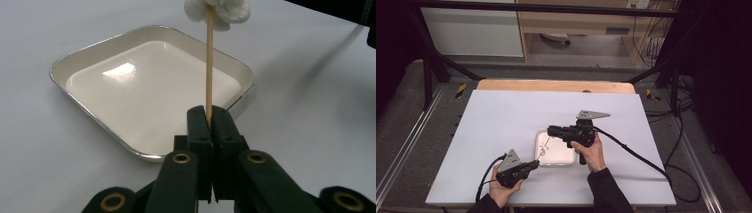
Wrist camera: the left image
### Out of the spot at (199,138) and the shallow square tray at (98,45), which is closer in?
the spot at (199,138)

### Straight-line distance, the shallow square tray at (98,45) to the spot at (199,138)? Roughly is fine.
18 cm

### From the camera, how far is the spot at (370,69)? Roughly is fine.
29 cm

